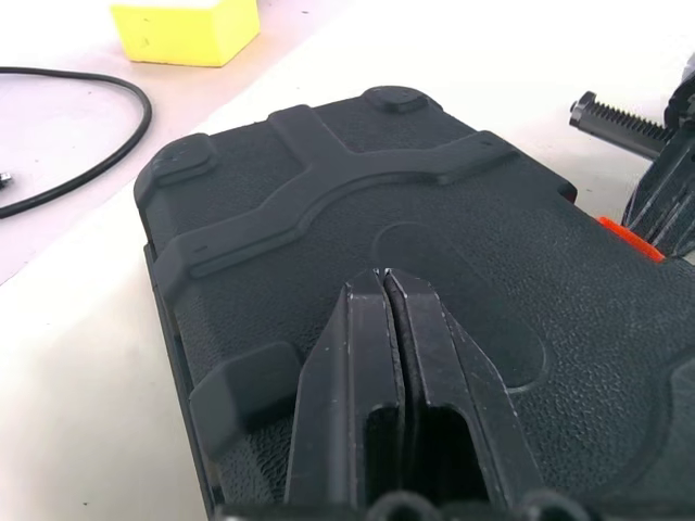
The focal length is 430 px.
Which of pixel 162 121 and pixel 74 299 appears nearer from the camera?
pixel 74 299

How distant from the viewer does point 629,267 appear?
0.389 feet

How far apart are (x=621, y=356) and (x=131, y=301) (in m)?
0.176

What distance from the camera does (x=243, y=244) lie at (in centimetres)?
12.8

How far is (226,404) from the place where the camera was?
0.303 ft

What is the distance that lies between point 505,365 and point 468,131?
0.110 meters

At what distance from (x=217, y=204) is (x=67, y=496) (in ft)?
0.330

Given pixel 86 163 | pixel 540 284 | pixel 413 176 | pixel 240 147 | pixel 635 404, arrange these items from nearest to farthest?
pixel 635 404, pixel 540 284, pixel 413 176, pixel 240 147, pixel 86 163

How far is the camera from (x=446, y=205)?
0.139m

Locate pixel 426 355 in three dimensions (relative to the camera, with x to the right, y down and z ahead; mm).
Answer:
(12, 14, 65)

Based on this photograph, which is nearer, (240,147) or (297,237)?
(297,237)

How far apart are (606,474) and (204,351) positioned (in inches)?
3.63

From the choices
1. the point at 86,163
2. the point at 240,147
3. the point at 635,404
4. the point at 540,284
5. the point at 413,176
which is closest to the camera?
the point at 635,404

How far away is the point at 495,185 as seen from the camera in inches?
5.75

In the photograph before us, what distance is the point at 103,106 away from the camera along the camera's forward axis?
12.70 inches

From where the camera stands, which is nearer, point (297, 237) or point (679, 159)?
point (297, 237)

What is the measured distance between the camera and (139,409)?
0.479 ft

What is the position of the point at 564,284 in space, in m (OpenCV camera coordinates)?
(0.058, 0.006, 0.114)

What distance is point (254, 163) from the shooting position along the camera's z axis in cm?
16.5

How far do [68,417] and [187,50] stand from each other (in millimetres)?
341

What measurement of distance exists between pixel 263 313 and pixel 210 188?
0.066 meters

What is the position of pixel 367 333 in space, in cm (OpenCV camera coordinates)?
(0.3, 1.1, 6.8)

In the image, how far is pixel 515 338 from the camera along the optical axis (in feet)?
0.338
